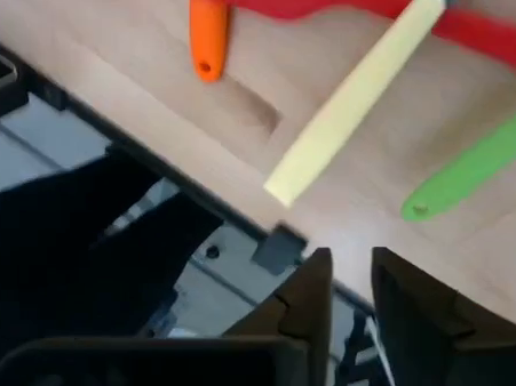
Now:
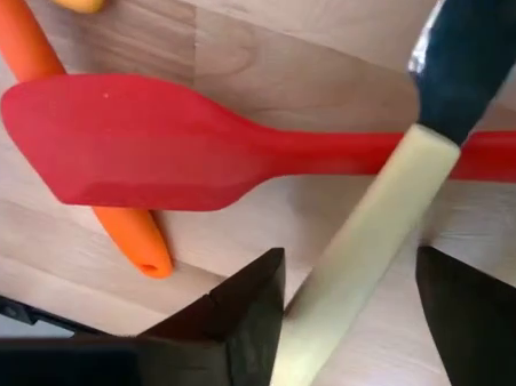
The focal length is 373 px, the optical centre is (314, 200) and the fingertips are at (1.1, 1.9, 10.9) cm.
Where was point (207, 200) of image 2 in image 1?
[285, 9]
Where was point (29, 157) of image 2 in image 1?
out of view
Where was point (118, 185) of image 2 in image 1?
out of view
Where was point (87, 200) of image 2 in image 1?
out of view
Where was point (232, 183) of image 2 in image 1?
[309, 0]
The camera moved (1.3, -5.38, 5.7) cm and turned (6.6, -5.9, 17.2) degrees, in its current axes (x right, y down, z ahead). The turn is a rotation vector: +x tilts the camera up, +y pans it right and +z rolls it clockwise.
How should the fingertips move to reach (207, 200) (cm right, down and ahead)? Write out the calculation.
Match in image 1: (285, 9)
Lens distortion: small
Corrected for the turn = (285, 9) rotated by (-6.6, 5.9, -17.2) degrees = (278, 72)
Shift in y = 72 - 200 = -128 px
Pixels from centre = 72 - 200 = -128 px
Depth = (focal length * move down - pixels from centre * move ahead) / shift = (373 * (-5.38) - (-128) * 5.7) / (-128) = (-2006.74 - (-729.6)) / (-128) = -1277.14 / (-128) = 10.0 cm
Right of the camera = (x - centre x) * depth / focal length = (207 - 314) * 10.0 / 373 = -2.9 cm
Down from the camera = (y - centre y) * depth / focal length = (200 - 200) * 10.0 / 373 = 0.0 cm
From the fingertips = (right, down, depth) - fingertips = (-2.9, 0.0, 10.0) - (1.1, 1.9, 10.9) = (-4.0, -1.9, -0.9) cm
Between the fingers? no
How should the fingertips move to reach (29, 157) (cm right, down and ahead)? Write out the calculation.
Match in image 1: out of view, so can't triangulate
Depth: about 9.7 cm
Right of the camera = (x - centre x) * depth / focal length = (29 - 314) * 9.7 / 373 = -7.4 cm
Down from the camera = (y - centre y) * depth / focal length = (157 - 200) * 9.7 / 373 = -1.1 cm
From the fingertips = (right, down, depth) - fingertips = (-7.4, -1.1, 9.7) - (1.1, 1.9, 10.9) = (-8.5, -3.0, -1.2) cm
Between the fingers? no
